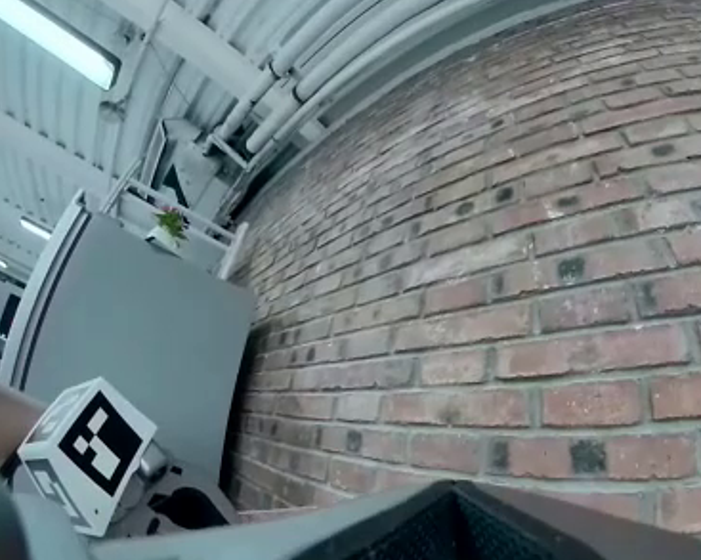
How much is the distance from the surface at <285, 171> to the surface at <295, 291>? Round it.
roughly 127 centimetres
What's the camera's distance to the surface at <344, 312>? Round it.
roughly 64 centimetres
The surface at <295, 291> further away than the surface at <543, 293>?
yes
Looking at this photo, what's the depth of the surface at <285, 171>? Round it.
roughly 190 centimetres
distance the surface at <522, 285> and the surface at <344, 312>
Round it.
roughly 38 centimetres
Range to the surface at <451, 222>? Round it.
roughly 52 centimetres
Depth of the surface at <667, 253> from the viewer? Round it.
roughly 21 centimetres
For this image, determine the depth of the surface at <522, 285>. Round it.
roughly 35 centimetres
